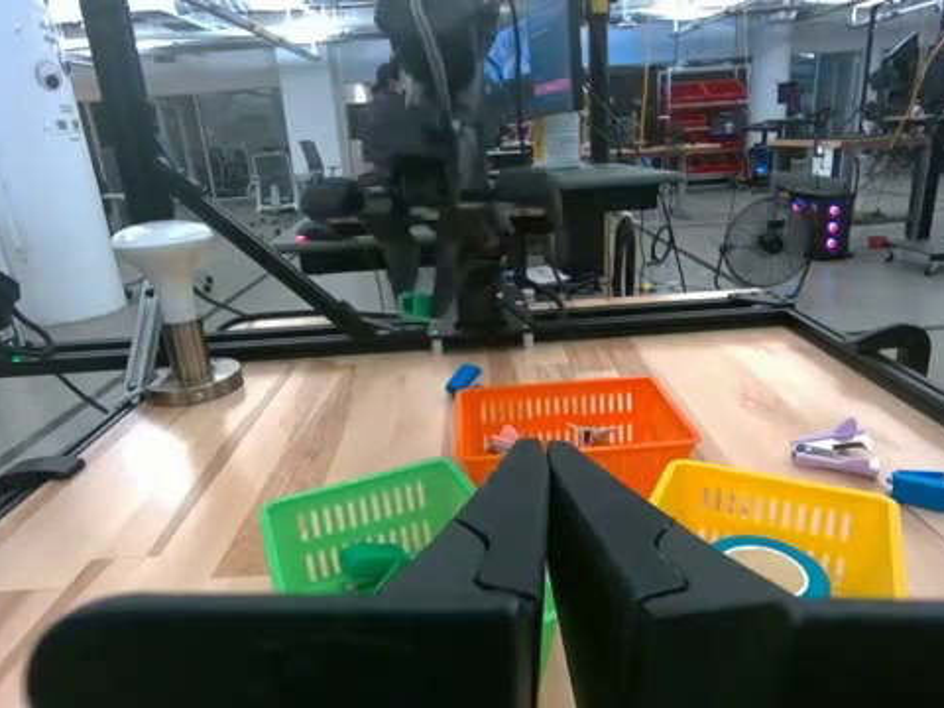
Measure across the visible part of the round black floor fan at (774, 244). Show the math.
True size ≈ 46.2 cm
Edge pixels: (724, 238), (806, 249)
Apparent size = √((806 − 724)² + (249 − 238)²) = 83 px
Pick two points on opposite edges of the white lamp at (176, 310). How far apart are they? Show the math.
True size ≈ 18.0 cm
Edge pixels: (159, 224), (196, 403)
Apparent size = √((196 − 159)² + (403 − 224)²) = 183 px
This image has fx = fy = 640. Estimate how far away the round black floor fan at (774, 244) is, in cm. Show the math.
Depth = focal length × true size ÷ apparent size = 640 × 46.2 ÷ 83 = 356.2 cm
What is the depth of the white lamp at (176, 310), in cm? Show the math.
Depth = focal length × true size ÷ apparent size = 640 × 18.0 ÷ 183 = 63.0 cm
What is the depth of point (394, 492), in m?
0.38
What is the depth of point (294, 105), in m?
3.98
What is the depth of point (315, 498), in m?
0.36
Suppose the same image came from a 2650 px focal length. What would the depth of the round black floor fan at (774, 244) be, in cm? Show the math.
Depth = focal length × true size ÷ apparent size = 2650 × 46.2 ÷ 83 = 1475.1 cm
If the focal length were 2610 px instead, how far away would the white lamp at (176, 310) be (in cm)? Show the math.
Depth = focal length × true size ÷ apparent size = 2610 × 18.0 ÷ 183 = 256.7 cm
